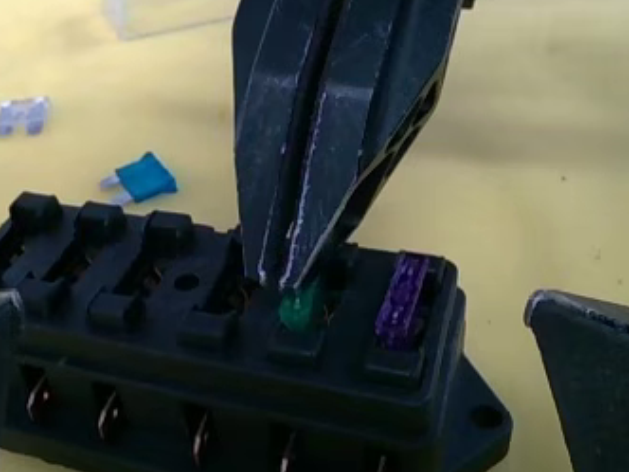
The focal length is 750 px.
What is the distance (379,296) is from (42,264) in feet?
0.21

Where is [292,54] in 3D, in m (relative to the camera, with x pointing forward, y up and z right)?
(0.117, 0.028, -0.004)

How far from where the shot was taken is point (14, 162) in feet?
0.76

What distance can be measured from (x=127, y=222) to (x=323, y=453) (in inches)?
2.38

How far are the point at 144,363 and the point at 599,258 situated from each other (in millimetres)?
110

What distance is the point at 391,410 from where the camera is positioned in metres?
0.11

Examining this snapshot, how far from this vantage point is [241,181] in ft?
0.41

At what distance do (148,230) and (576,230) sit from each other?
106mm

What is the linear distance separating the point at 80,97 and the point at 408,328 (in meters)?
0.19

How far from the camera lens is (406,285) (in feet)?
0.41

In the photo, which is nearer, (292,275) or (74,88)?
(292,275)

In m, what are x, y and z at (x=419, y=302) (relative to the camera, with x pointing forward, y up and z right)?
(0.124, -0.011, 0.016)

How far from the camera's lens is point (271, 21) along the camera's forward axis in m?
0.12

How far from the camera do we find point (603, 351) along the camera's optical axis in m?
0.09

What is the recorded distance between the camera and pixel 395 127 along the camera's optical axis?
0.379ft

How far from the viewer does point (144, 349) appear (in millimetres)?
121

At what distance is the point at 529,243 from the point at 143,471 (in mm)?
107

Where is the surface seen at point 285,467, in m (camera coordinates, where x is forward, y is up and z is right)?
(0.120, -0.037, -0.005)

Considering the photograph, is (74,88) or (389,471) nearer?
(389,471)

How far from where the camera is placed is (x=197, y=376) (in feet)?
0.39

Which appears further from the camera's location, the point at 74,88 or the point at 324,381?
the point at 74,88
